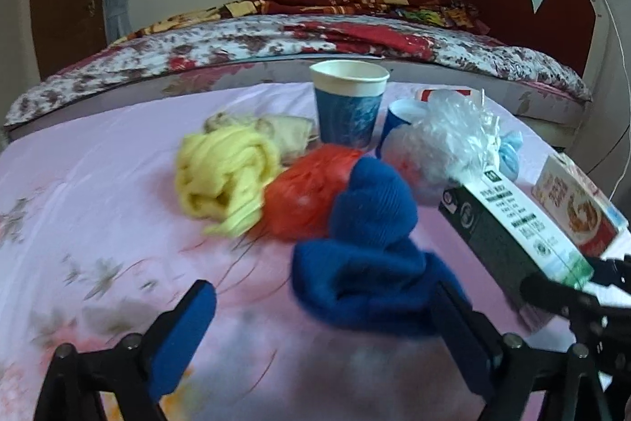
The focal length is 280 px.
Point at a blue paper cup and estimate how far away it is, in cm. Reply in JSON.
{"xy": [349, 102], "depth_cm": 22.5}
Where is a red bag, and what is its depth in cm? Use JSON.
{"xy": [311, 197], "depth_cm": 16.7}
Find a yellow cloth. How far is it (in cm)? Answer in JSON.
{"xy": [225, 179], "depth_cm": 16.5}
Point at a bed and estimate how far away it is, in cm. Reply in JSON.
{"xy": [329, 39], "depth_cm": 46.5}
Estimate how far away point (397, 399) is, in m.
0.11
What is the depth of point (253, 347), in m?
0.13
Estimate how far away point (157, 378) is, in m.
0.06
